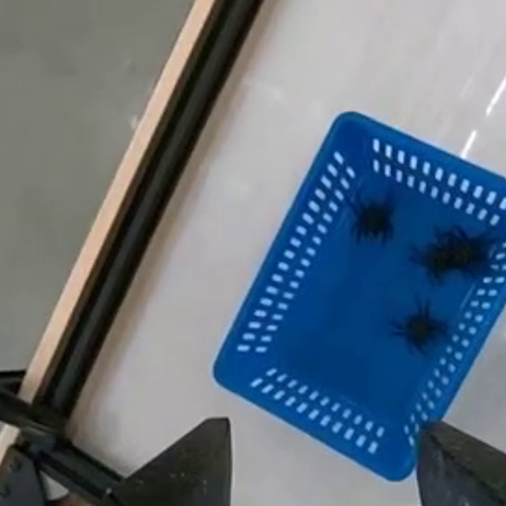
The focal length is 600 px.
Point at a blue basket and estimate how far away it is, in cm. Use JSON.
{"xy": [387, 296], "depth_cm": 34.4}
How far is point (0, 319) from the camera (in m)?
1.39
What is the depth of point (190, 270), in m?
0.38
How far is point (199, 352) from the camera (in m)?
0.38
